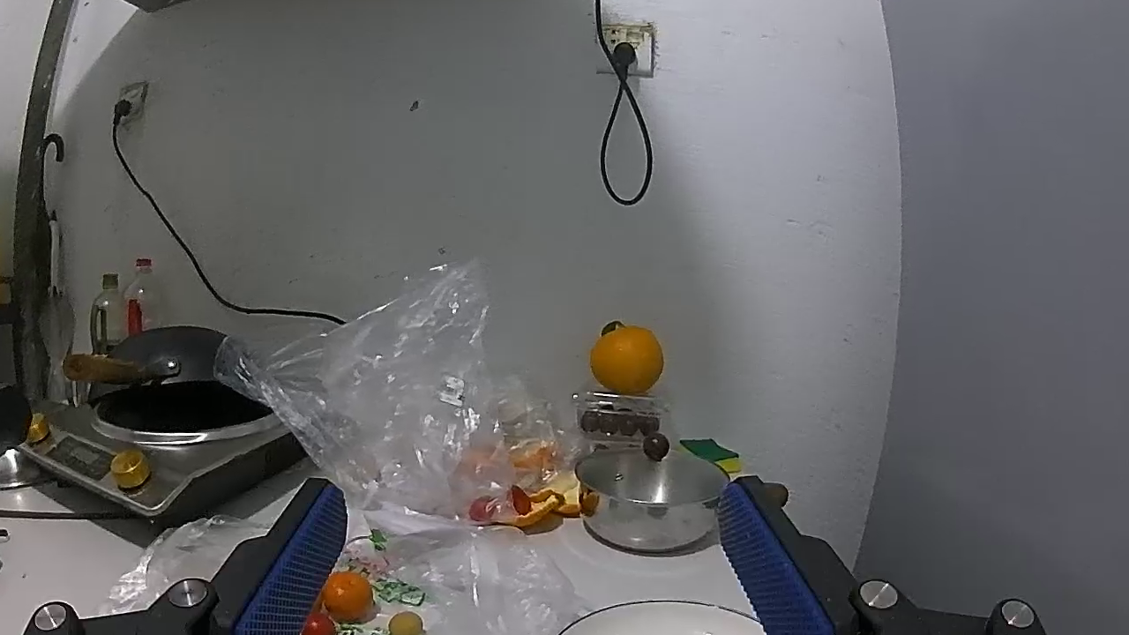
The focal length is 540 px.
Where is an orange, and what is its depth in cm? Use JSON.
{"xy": [625, 357], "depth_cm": 67.9}
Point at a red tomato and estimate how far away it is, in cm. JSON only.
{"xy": [321, 624], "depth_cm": 32.9}
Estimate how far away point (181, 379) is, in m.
0.591
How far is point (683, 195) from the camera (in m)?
0.780
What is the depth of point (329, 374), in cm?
52.1
